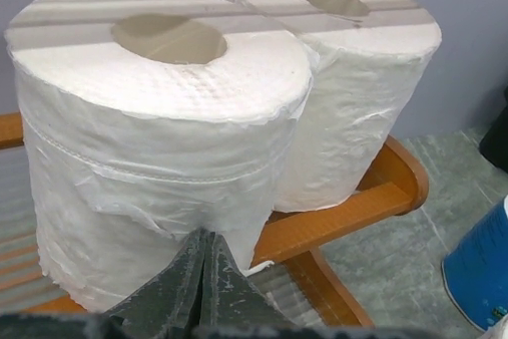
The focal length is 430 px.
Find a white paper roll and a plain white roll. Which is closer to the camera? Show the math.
White paper roll: at (370, 32), depth: about 19.5 cm
Plain white roll: at (160, 115), depth: about 11.1 cm
Compare the depths: 11.1 < 19.5
Closer to the camera: plain white roll
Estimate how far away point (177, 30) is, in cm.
15.6
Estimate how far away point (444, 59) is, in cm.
51.9
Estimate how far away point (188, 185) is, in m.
0.126
